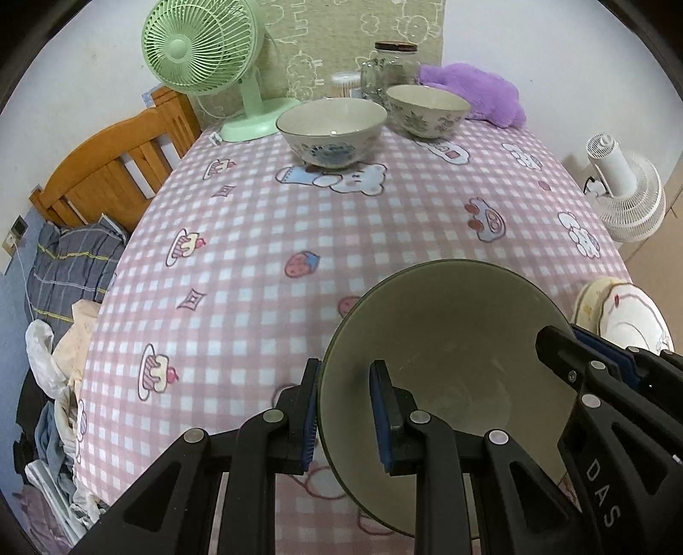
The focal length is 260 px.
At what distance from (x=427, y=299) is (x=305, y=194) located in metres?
0.200

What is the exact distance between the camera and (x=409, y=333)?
0.130m

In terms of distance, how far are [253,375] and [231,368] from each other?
0.020 m

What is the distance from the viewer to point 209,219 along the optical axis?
265 millimetres

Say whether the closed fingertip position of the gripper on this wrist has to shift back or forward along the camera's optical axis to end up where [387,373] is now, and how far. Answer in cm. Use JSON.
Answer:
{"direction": "back", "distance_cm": 2.8}

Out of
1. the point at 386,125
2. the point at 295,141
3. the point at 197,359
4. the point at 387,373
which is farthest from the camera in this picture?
the point at 386,125

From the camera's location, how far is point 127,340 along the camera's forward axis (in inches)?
7.77

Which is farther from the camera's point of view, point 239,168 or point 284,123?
point 239,168

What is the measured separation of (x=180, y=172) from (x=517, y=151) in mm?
556

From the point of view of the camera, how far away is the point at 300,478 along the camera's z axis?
0.470 ft

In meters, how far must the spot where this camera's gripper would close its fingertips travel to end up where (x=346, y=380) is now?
0.025

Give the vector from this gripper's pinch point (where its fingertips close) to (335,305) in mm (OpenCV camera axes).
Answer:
(-6, -30, 72)

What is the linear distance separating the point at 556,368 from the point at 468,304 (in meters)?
0.058

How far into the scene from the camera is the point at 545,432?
0.090 m

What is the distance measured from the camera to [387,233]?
0.768 ft

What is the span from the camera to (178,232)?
0.261m

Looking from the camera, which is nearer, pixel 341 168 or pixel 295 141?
pixel 295 141

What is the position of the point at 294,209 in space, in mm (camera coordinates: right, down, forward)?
(-52, -92, 258)

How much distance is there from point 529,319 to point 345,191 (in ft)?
0.730

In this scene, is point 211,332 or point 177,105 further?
point 177,105

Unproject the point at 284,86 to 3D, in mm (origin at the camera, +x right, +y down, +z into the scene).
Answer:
(-125, -440, 402)

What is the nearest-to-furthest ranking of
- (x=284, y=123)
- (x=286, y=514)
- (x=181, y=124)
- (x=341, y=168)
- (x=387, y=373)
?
(x=387, y=373) < (x=286, y=514) < (x=284, y=123) < (x=341, y=168) < (x=181, y=124)

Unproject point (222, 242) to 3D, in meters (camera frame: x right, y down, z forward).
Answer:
(-0.125, -0.057, 0.244)

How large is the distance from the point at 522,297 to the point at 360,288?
125 millimetres

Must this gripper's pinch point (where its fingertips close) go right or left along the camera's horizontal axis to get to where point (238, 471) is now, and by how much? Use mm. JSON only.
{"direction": "left", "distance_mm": 27}

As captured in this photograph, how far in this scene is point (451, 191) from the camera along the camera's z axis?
0.858ft

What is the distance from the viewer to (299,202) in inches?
10.35
